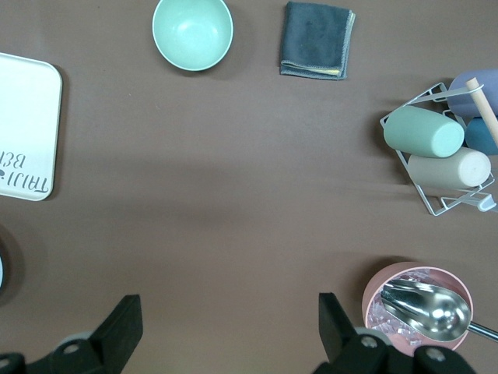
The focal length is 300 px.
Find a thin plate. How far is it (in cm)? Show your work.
Position in the image: (29, 82)
Opposite edges: (31, 59), (31, 199)
Apparent span = 199 - 59 = 140 px
Real span ~ 26.5 cm
Depth = focal length * real span / apparent span = 300 * 26.5 / 140 = 56.8 cm
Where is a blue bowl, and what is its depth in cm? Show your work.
Position in the image: (192, 30)
Opposite edges: (153, 35), (232, 35)
Apparent span = 232 - 153 = 79 px
Real span ~ 13.7 cm
Depth = focal length * real span / apparent span = 300 * 13.7 / 79 = 52.0 cm
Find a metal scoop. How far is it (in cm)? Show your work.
Position in the image: (429, 308)
Opposite edges: (428, 337), (451, 291)
Apparent span = sqrt((451 - 428)**2 + (337 - 291)**2) = 51 px
Real span ~ 9.5 cm
Depth = focal length * real span / apparent span = 300 * 9.5 / 51 = 55.9 cm
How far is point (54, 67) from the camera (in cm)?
55.4
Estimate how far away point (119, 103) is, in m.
0.570
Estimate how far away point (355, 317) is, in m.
0.642
